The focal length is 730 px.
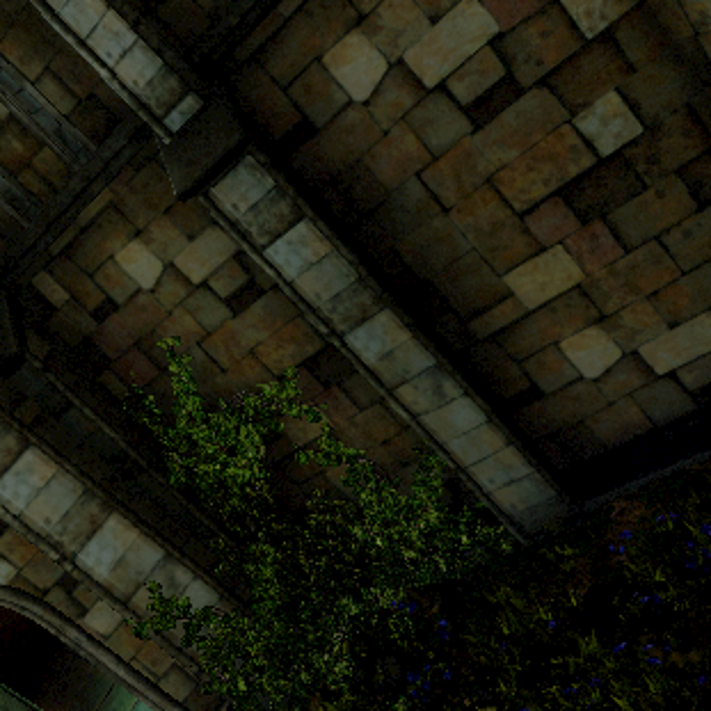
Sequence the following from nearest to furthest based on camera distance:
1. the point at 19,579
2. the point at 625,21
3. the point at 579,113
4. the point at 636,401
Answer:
the point at 625,21 → the point at 579,113 → the point at 636,401 → the point at 19,579

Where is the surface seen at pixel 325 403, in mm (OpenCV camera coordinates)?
(-361, 514, 7903)

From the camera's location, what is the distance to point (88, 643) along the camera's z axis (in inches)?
330

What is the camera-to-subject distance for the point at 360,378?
7.96 meters

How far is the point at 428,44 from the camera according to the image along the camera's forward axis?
615 centimetres

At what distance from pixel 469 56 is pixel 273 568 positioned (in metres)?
5.78

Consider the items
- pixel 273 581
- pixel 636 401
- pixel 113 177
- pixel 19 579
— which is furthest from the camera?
pixel 273 581

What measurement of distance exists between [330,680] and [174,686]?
2.04m

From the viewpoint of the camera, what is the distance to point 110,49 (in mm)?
6041

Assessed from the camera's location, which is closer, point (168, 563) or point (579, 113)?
point (579, 113)

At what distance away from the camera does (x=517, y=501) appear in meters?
7.88

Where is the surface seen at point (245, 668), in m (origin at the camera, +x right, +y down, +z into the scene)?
(-1.27, 3.52, 8.20)

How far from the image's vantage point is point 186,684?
895 cm

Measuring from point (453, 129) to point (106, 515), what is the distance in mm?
5400

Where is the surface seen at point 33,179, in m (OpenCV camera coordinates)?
(-3.41, -1.85, 7.28)

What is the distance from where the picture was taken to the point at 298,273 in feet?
22.3

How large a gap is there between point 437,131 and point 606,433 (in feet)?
11.6

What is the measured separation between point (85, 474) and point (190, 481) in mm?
1428

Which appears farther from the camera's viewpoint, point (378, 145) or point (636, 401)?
point (636, 401)

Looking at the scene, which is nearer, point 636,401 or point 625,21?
point 625,21

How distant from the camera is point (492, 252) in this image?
23.0 feet

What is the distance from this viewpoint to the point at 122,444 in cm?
825

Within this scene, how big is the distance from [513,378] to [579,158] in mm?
2262
